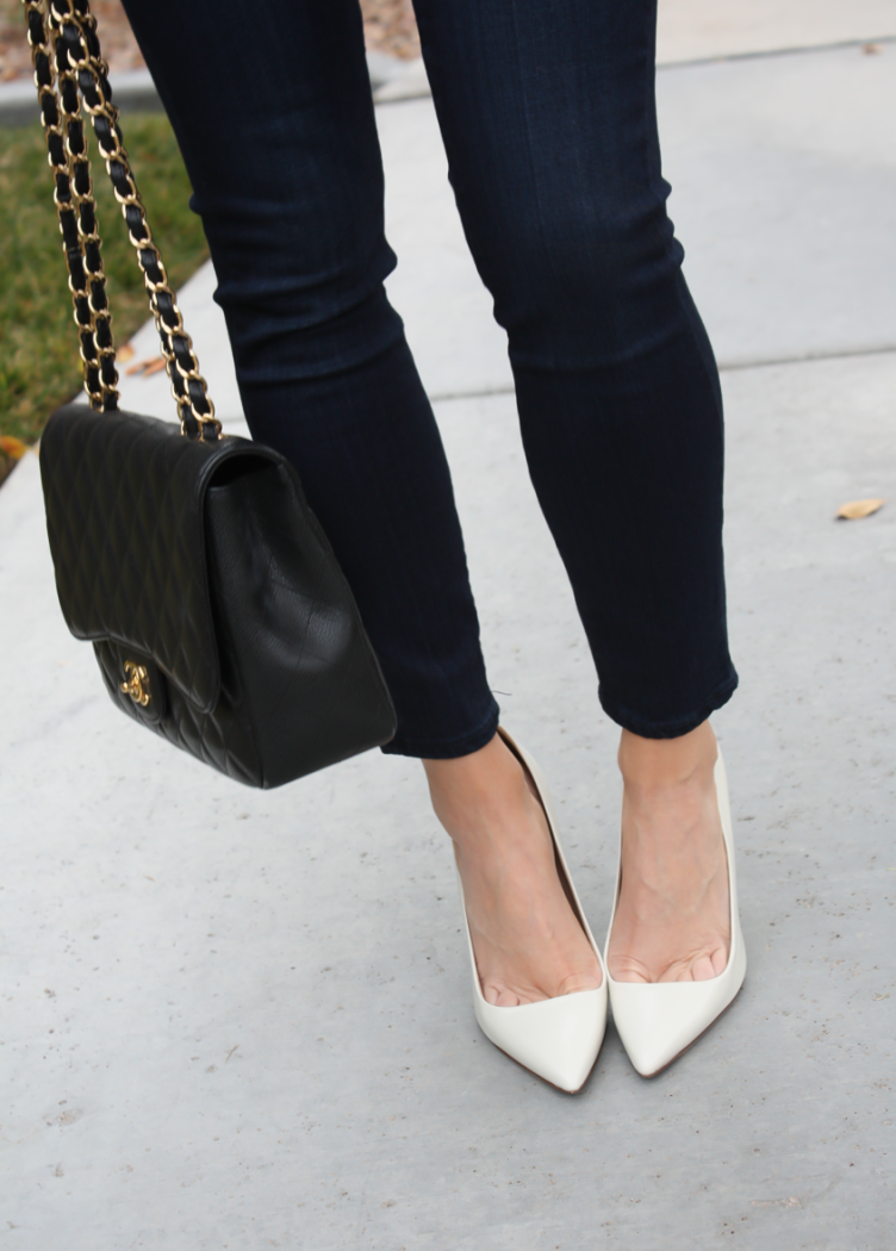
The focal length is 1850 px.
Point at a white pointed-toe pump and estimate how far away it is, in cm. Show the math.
Pixel: (561, 1018)
Endpoints: (503, 729), (553, 1084)
Size in pixels = √((553 - 503)² + (1084 - 729)²) = 359 px
Actual size ≈ 23.4 cm
Distance = focal length · actual size / size in pixels = 1850 · 23.4 / 359 = 120.6 cm
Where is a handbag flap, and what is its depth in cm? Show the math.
Pixel: (135, 536)
Endpoints: (82, 404), (198, 709)
Size in pixels = √((198 - 82)² + (709 - 404)²) = 326 px
Actual size ≈ 19.5 cm
Distance = focal length · actual size / size in pixels = 1850 · 19.5 / 326 = 110.7 cm
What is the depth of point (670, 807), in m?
1.227
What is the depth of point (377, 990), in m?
1.285
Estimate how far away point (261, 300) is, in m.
1.086
